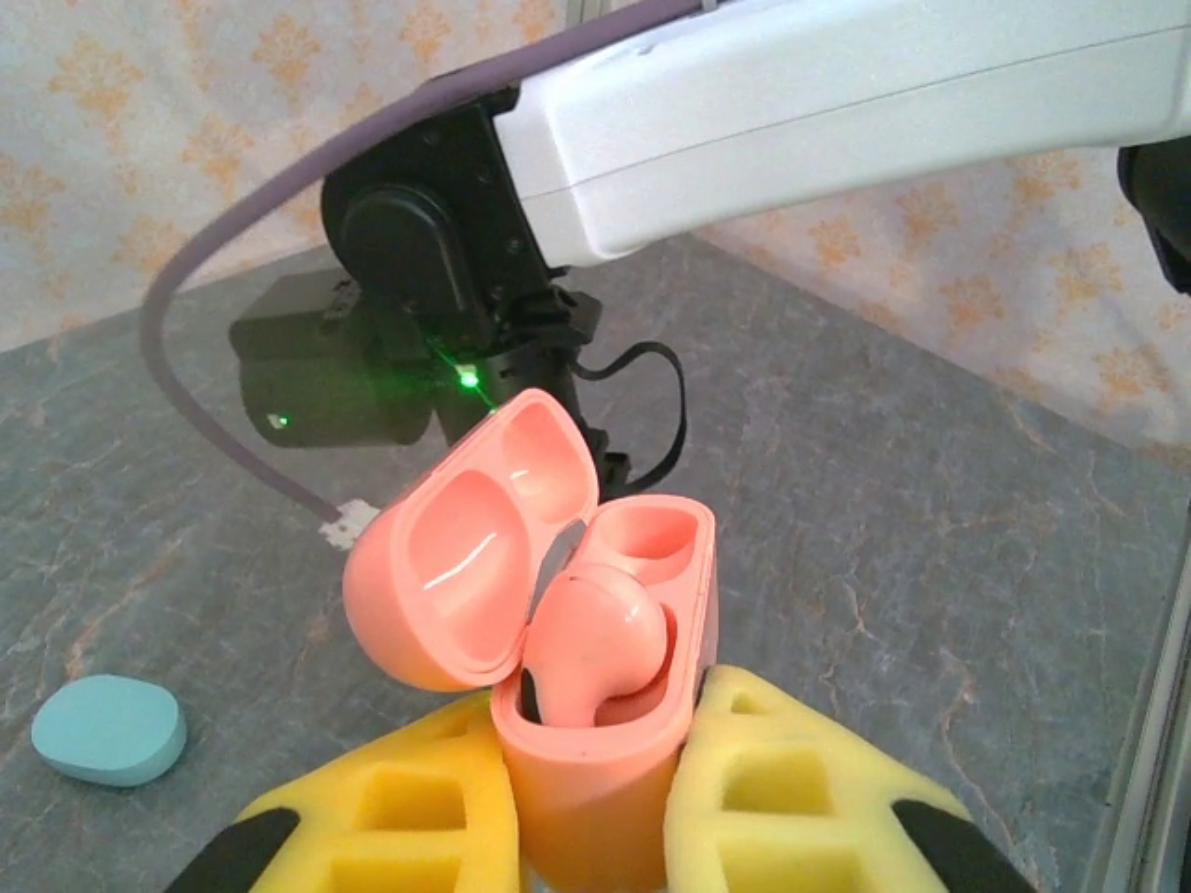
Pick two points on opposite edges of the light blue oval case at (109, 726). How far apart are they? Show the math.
Real size ≈ 4.5 cm
Edges: (100, 783), (118, 675)
Size in the image = sqrt((118 - 100)^2 + (783 - 675)^2) = 109 px
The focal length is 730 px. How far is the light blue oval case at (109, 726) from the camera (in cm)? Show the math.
Distance from the camera = focal length * real size / size in the image = 730 * 4.5 / 109 = 30.1 cm
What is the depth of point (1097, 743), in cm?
39.7
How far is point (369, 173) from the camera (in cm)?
21.1
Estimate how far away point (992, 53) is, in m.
0.173
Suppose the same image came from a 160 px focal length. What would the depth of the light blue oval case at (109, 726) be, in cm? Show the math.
Distance from the camera = focal length * real size / size in the image = 160 * 4.5 / 109 = 6.6 cm
